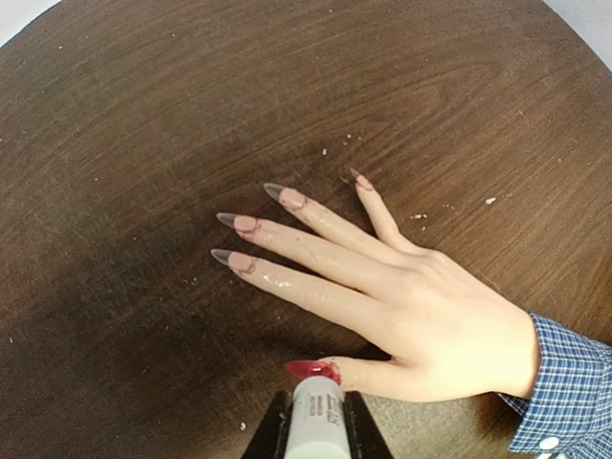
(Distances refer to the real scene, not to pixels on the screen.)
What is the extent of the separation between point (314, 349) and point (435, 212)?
0.12 metres

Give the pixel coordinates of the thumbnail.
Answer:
[311, 369]

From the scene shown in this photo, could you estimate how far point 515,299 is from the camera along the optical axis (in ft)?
0.63

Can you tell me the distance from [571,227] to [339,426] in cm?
25.6

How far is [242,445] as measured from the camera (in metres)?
0.16

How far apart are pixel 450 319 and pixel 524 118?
0.685 feet

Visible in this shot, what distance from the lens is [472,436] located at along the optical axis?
0.550ft

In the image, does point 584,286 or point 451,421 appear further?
point 584,286

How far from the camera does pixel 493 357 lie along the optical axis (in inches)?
5.74

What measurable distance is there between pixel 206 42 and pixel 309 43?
0.09m

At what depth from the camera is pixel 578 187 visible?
22.0cm

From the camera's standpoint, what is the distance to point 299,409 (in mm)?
79

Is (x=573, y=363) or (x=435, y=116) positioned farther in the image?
(x=435, y=116)

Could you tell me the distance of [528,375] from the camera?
5.57 inches

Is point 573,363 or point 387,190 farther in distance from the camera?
point 387,190

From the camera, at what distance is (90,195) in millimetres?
197

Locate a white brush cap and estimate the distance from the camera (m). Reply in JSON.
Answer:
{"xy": [314, 426], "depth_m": 0.070}

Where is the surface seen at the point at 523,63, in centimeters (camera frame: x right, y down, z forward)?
(21.9, -18.4, 25.5)

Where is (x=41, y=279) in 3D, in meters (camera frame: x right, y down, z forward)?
(-0.203, 0.030, 0.179)
